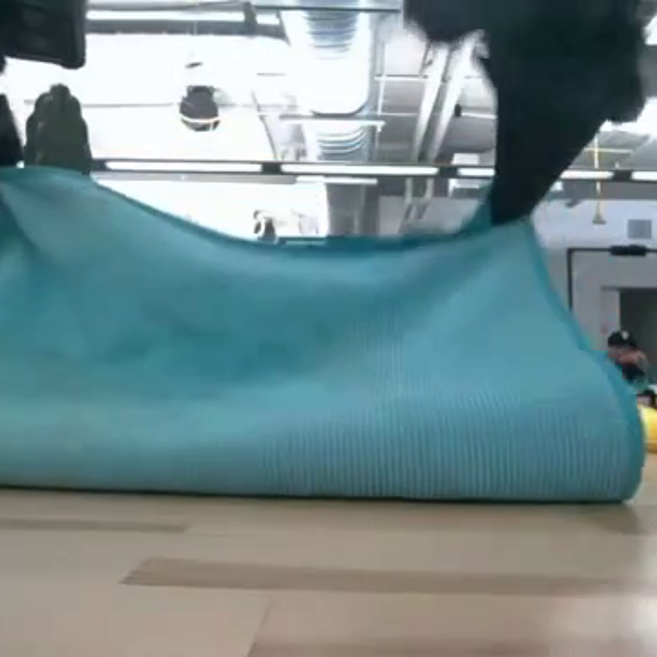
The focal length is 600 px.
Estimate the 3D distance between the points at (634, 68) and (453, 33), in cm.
9.5
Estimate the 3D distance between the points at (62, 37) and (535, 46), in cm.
24.3
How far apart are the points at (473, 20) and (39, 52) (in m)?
0.235
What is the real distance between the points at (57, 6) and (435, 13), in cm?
18.8
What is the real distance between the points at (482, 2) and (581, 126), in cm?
8.2
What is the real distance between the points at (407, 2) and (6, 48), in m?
0.216
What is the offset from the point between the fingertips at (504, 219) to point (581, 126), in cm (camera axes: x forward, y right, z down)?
-2.9, 2.6, -3.6
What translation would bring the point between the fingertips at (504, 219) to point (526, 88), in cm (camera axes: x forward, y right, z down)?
-2.2, 0.4, -5.5
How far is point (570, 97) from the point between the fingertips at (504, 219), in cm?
6.1
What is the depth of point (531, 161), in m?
0.271
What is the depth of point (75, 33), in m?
0.316
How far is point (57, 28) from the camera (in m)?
0.311
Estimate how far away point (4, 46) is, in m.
0.321
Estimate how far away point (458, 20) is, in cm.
30.5
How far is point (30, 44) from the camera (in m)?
0.321
